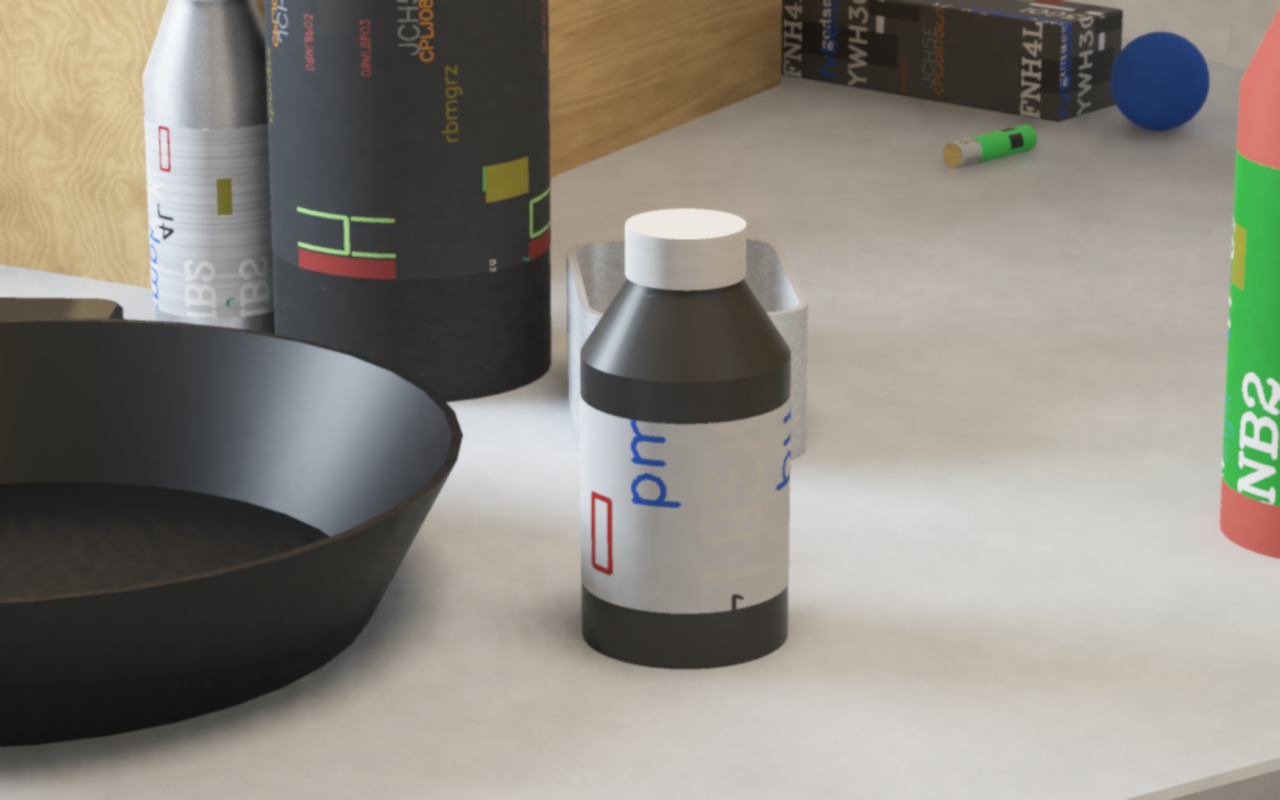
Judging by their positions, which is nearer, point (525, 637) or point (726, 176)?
point (525, 637)

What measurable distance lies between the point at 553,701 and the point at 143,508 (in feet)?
0.588

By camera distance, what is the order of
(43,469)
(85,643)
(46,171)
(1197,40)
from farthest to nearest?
(1197,40) → (46,171) → (43,469) → (85,643)

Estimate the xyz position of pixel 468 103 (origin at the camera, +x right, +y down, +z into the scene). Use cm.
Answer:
(-5.2, -9.0, 112.0)

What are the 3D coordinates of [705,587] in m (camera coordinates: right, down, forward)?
(0.016, 0.047, 0.921)

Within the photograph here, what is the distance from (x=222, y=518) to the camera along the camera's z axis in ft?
3.369

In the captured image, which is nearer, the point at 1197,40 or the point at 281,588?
the point at 281,588

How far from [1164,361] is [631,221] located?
0.314m

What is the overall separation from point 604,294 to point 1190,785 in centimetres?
35.1

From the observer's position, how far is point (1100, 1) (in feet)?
6.067

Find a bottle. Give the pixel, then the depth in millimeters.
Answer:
[685, 454], 911 millimeters

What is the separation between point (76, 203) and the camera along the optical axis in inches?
50.32

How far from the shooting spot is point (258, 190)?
3.850ft

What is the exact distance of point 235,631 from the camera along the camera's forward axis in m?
0.882

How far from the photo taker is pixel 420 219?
1125 mm

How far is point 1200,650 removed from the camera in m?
0.940

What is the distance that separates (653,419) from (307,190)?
0.257m

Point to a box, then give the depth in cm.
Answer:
(960, 51), 153.6 cm

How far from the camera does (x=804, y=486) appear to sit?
106.6cm
